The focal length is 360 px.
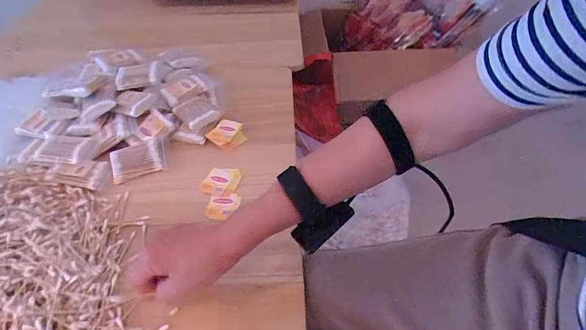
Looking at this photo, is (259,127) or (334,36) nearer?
(259,127)

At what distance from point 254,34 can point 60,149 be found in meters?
0.498

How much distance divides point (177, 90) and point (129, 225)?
0.262m

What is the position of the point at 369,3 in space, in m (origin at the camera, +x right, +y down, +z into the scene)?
(0.272, -0.574, 1.275)

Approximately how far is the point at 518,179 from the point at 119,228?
1.006 metres

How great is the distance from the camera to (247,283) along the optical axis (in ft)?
1.443

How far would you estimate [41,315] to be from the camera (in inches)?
15.11

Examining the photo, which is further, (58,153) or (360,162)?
(58,153)

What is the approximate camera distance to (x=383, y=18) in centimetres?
121.1

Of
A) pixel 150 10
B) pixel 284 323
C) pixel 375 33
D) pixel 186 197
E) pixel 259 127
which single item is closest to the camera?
pixel 284 323

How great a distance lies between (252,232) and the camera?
34.7 cm

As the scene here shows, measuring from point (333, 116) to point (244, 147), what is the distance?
0.638m

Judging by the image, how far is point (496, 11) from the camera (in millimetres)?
1049

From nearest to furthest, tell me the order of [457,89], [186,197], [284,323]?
[457,89], [284,323], [186,197]

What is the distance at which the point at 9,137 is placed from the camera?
0.604 meters

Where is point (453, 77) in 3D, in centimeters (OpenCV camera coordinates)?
(14.2, -7.7, 31.6)

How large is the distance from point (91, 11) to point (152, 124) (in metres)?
0.574

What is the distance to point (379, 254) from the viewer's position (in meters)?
0.467

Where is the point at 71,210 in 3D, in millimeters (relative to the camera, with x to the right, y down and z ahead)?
(-311, 63, 502)

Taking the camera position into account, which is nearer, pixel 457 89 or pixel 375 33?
pixel 457 89

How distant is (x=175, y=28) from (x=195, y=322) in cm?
79.0

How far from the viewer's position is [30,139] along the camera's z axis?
1.972ft

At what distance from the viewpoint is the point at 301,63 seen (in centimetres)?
76.7
